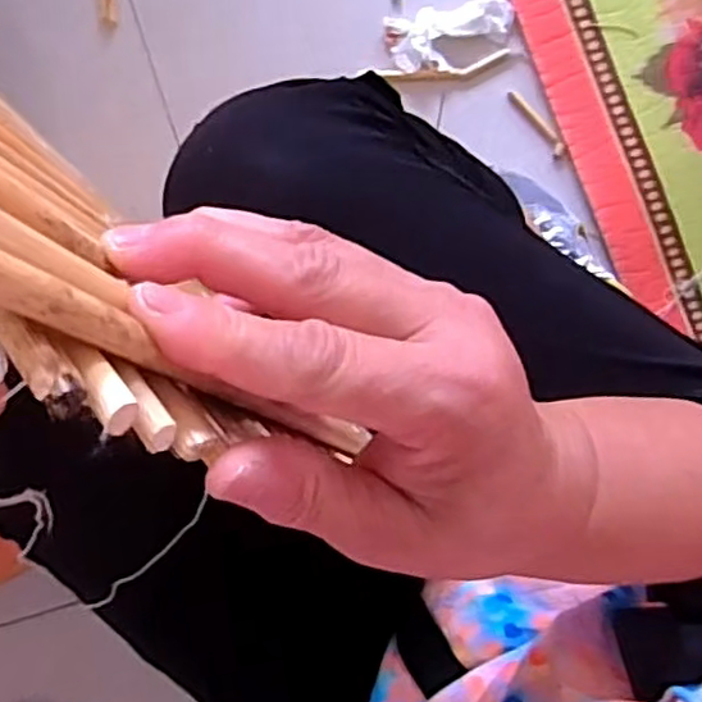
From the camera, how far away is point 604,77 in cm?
71.9

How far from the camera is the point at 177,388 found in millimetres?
190

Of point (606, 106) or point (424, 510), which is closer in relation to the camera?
point (424, 510)

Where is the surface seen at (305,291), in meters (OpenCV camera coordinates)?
(-0.011, -0.015, 0.191)

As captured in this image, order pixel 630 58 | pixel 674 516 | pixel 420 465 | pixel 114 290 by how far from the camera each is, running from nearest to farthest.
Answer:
pixel 114 290 → pixel 420 465 → pixel 674 516 → pixel 630 58

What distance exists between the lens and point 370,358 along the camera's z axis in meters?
0.18

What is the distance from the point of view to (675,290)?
2.408 feet

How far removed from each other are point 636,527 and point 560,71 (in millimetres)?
577

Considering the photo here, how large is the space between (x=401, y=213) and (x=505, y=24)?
42.0cm

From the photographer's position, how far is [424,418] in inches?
7.41

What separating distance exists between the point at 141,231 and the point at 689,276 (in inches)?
25.83

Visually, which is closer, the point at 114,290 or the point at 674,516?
the point at 114,290

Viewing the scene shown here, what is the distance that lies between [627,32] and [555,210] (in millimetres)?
178

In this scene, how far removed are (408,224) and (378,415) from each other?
21.9cm

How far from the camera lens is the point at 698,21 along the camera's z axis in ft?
2.32

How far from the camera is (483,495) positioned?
201 mm

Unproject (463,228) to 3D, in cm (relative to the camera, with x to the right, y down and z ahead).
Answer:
(5.5, -6.1, 39.2)

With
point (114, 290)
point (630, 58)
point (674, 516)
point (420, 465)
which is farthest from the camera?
point (630, 58)

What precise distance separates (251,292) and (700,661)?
195 mm

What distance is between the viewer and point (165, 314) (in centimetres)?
17.1

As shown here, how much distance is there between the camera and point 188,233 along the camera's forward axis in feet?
0.61

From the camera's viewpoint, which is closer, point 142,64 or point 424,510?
point 424,510

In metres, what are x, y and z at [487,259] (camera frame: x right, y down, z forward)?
(0.066, -0.046, 0.392)
